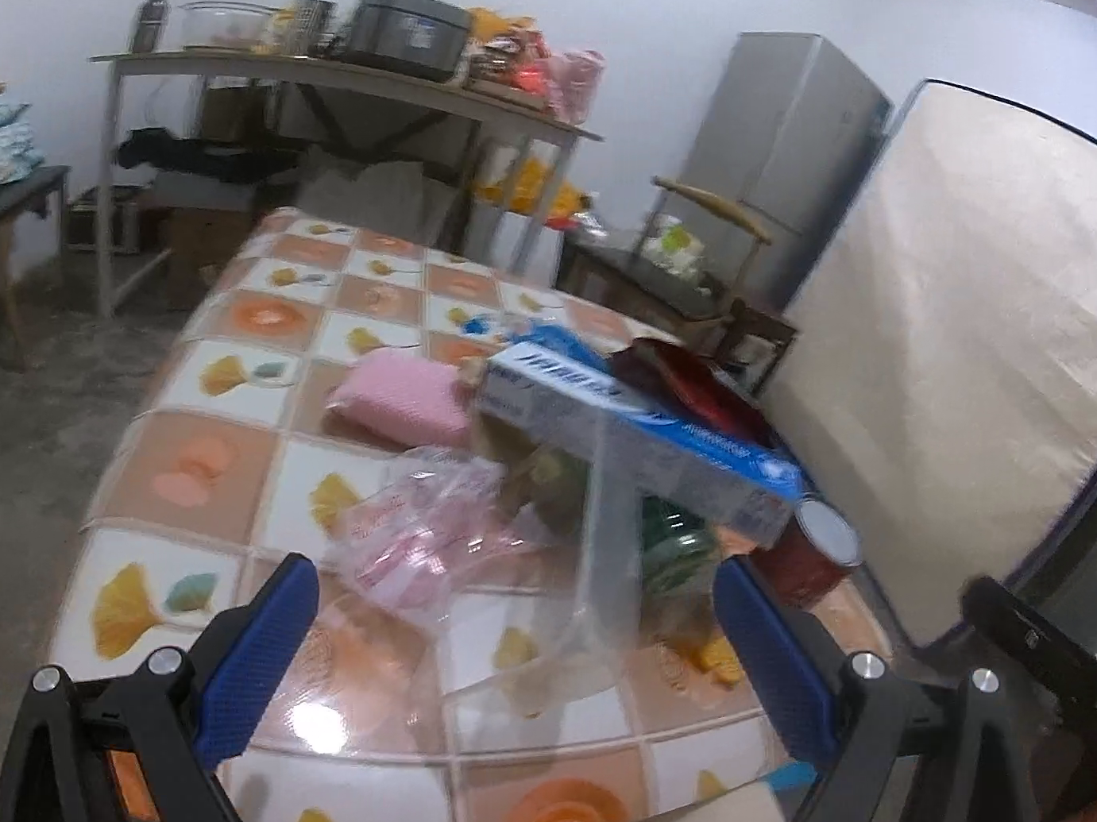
Q: Before the grasp: does the pink sponge near (411,399) fit within a 5 inches grip aperture?
A: yes
